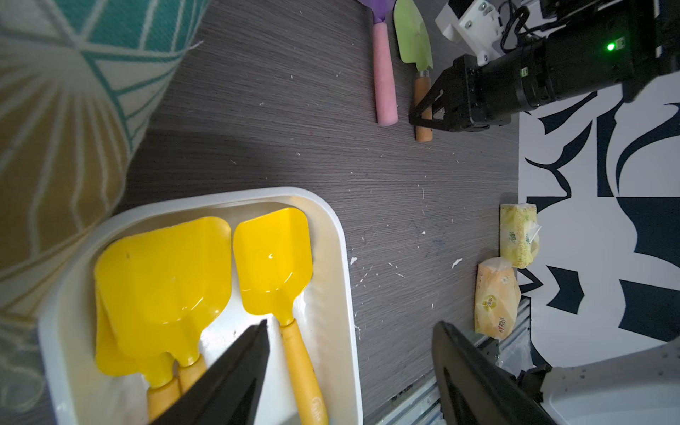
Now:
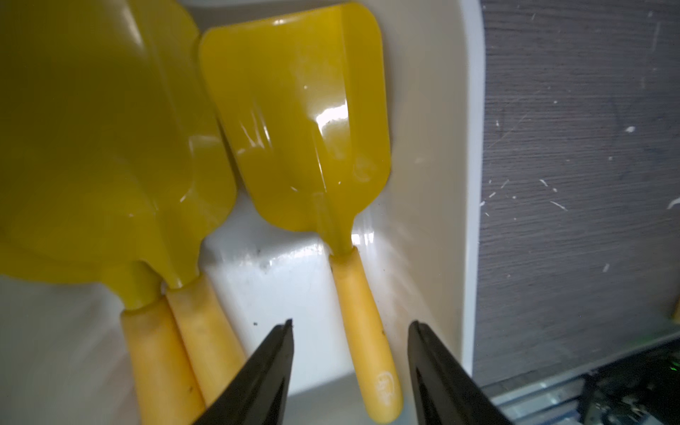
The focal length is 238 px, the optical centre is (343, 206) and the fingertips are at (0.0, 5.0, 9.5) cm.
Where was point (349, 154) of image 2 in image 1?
[290, 271]
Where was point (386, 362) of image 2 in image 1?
[316, 391]
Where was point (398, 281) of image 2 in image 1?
[320, 336]
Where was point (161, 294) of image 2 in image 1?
[174, 374]
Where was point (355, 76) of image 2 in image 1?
[296, 236]
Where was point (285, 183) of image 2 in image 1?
[257, 288]
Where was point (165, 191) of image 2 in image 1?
[187, 304]
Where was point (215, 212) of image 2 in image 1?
[214, 311]
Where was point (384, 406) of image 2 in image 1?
[317, 421]
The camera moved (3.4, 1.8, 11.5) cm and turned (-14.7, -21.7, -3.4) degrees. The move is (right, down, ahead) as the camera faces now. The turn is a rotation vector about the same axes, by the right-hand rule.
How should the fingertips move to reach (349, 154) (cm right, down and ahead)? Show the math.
In image 1: (290, 271)
Lens distortion: small, but non-square pixels can throw off triangulation
Depth by eye ≈ 10.6 cm
Right of the camera ≈ 0.2 cm
Down from the camera ≈ -2.1 cm
Offset = (right, down, depth) − fingertips = (0.2, -2.1, 10.6) − (0.0, 5.0, 9.5) = (0.2, -7.1, 1.1) cm
Between the fingers? no
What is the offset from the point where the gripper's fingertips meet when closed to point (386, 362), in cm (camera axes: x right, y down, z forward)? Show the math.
In image 1: (316, 391)
Lens distortion: small, but non-square pixels can throw off triangulation
Depth by eye ≈ 13.4 cm
Right of the camera ≈ 2.4 cm
Down from the camera ≈ 8.3 cm
Offset = (right, down, depth) − fingertips = (2.4, 8.3, 13.4) − (0.0, 5.0, 9.5) = (2.4, 3.3, 3.9) cm
Between the fingers? no
